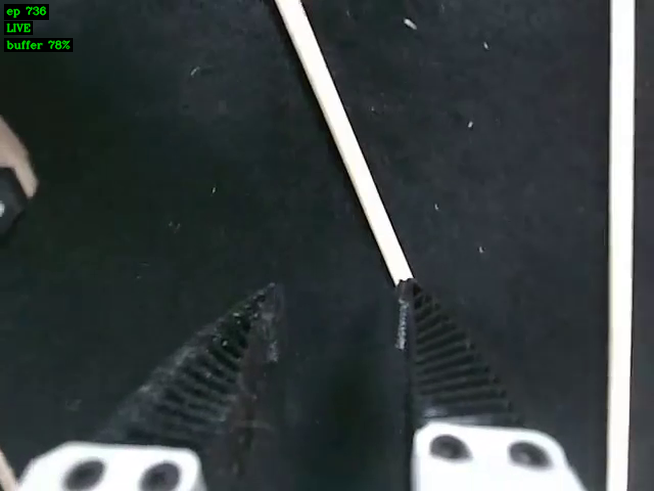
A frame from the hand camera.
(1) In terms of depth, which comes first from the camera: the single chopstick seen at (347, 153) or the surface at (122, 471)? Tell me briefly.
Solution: I'd say the surface at (122, 471).
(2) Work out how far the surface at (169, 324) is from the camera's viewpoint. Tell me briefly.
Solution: Its depth is about 142 millimeters.
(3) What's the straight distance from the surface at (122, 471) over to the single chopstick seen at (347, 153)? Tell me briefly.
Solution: Roughly 97 millimeters.
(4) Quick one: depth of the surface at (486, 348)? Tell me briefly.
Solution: Somewhere near 147 millimeters.
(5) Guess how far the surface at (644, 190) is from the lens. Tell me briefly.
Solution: The camera is 141 millimeters from the surface at (644, 190).
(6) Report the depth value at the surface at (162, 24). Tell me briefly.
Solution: Roughly 131 millimeters from the viewpoint.
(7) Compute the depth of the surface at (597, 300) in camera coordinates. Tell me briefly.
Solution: 145 millimeters, roughly.
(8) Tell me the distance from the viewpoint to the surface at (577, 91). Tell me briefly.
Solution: It's 136 millimeters away.
